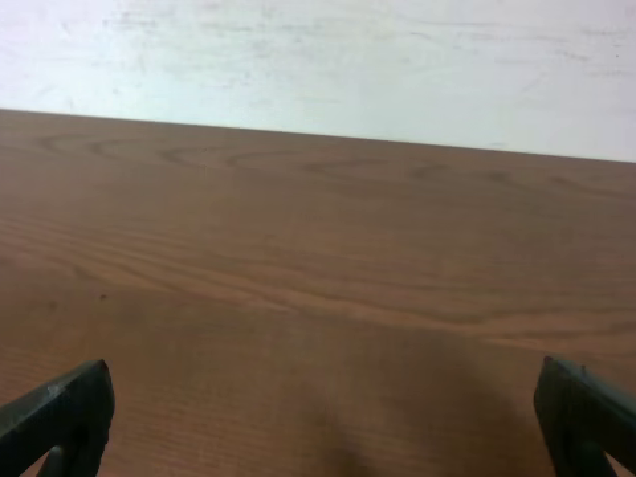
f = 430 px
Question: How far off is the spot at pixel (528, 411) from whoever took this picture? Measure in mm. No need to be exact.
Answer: 267

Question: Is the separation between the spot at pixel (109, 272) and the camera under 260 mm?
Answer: no

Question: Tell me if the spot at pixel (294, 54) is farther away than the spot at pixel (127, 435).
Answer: yes

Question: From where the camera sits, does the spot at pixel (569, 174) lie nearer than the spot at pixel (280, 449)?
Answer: no

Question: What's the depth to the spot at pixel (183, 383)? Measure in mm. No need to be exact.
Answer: 284

